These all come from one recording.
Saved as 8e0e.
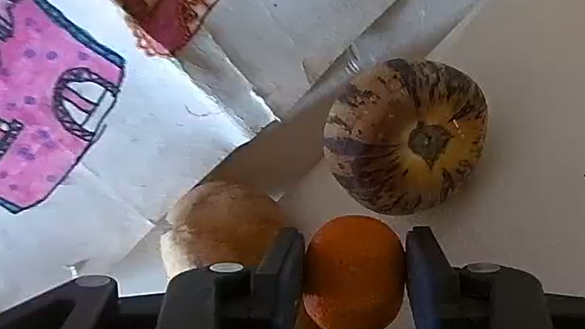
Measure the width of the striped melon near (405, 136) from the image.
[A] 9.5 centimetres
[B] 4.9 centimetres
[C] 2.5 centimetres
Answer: B
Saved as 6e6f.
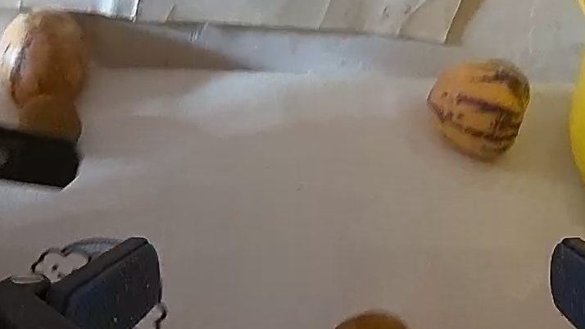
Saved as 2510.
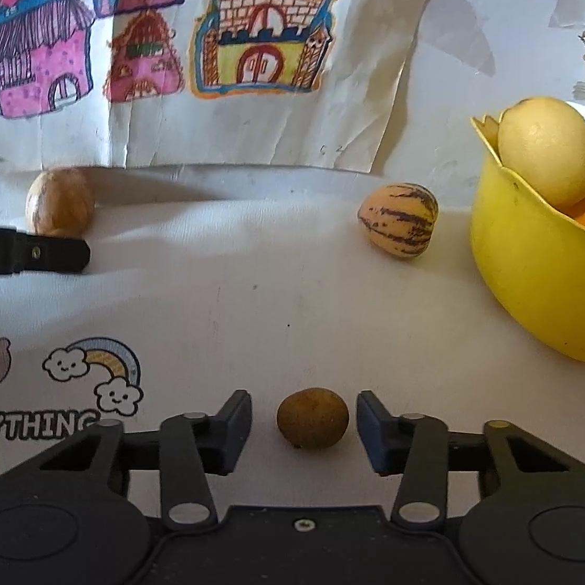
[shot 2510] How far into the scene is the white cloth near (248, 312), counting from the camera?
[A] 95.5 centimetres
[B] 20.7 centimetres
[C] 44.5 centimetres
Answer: B
